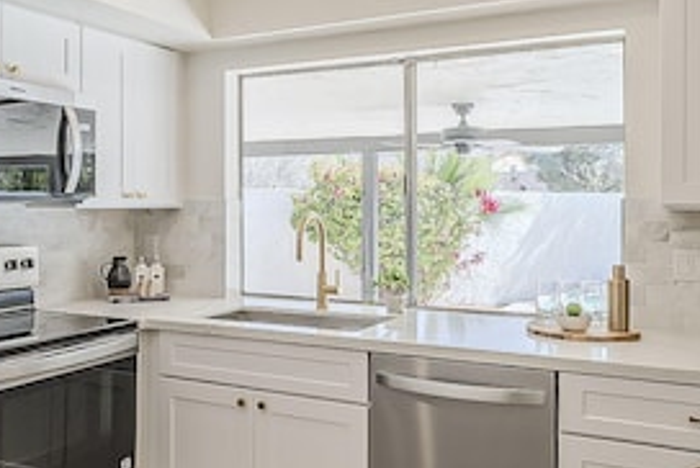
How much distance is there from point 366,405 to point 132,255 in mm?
1771

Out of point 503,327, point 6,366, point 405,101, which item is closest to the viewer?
point 6,366

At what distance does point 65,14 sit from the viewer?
2944mm

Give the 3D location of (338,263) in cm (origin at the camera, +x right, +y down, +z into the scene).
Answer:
(-6, 13, 357)

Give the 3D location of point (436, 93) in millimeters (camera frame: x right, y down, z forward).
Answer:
(382, -630, 3354)

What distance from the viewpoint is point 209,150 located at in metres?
3.74

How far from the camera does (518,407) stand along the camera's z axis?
2.35 metres

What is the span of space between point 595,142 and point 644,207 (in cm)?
34

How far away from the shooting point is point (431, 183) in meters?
3.36

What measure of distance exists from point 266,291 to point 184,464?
3.35ft

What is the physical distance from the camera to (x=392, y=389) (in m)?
2.56

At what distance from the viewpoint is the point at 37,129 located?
2.75m

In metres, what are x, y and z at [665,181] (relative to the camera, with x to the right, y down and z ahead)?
(1.03, -0.18, 2.49)

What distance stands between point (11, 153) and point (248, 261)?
141 cm

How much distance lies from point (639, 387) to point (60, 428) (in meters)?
1.90

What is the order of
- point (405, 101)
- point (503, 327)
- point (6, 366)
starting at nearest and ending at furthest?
point (6, 366), point (503, 327), point (405, 101)

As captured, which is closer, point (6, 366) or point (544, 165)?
point (6, 366)

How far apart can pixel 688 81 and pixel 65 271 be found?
2.68 metres

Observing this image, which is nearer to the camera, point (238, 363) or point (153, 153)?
point (238, 363)

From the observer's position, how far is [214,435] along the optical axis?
9.52 ft

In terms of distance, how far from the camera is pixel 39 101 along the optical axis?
276cm

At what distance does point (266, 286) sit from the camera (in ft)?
12.3

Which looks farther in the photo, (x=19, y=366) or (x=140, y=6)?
(x=140, y=6)
